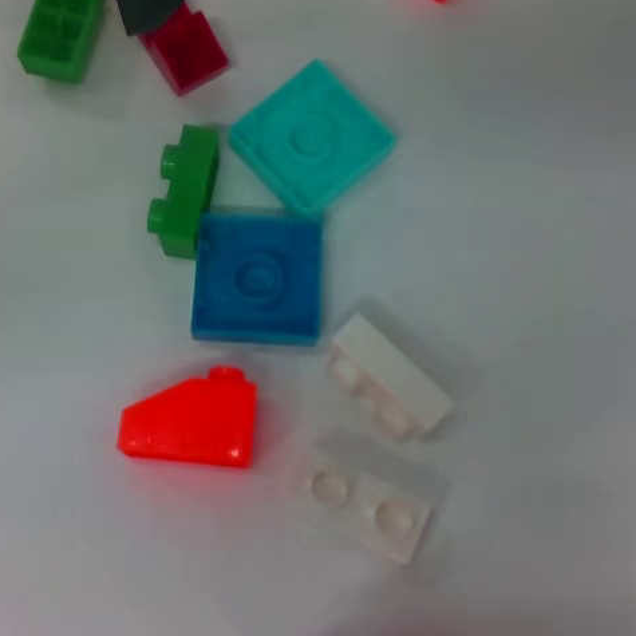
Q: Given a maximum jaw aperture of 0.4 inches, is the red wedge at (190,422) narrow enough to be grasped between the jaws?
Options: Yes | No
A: No
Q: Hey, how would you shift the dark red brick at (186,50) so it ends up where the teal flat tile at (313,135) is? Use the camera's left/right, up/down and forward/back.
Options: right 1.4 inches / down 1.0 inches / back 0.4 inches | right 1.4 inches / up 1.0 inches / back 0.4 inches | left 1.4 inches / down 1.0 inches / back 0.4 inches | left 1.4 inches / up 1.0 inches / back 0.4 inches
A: right 1.4 inches / down 1.0 inches / back 0.4 inches
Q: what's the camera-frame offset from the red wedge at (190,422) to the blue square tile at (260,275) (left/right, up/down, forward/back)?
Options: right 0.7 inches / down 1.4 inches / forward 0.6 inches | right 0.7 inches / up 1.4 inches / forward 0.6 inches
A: right 0.7 inches / up 1.4 inches / forward 0.6 inches
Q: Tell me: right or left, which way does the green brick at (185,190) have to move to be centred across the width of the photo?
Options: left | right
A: right
